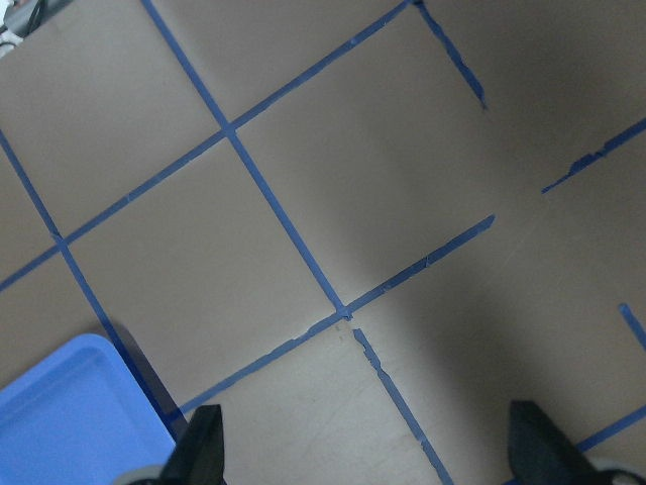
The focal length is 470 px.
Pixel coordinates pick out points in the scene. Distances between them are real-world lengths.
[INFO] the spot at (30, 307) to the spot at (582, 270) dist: 61.1 centimeters
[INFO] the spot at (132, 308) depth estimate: 53.1 centimeters
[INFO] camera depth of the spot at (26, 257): 55.1 centimeters
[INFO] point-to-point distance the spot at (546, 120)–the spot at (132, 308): 48.7 centimeters
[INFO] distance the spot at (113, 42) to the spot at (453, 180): 41.5 centimeters
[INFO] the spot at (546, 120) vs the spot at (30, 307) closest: the spot at (546, 120)
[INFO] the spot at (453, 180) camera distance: 48.4 centimeters
